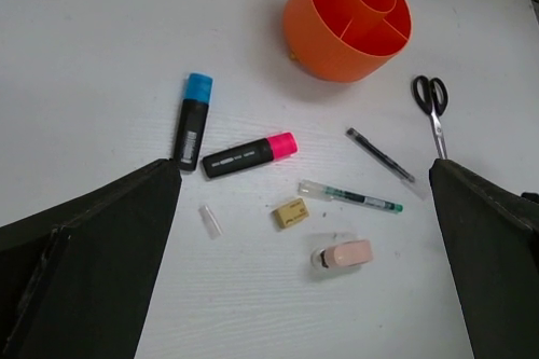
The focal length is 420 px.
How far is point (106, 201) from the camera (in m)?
0.102
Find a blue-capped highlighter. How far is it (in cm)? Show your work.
Location: (199, 85)
Opposite edges: (182, 169), (201, 74)
Apparent span = √((201 − 182)² + (169 − 74)²) = 97 px
Real span ≈ 10.3 cm
Distance = focal length × real span ÷ apparent span = 420 × 10.3 ÷ 97 = 44.6 cm
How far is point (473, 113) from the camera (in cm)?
67.7
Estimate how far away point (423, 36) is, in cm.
68.6
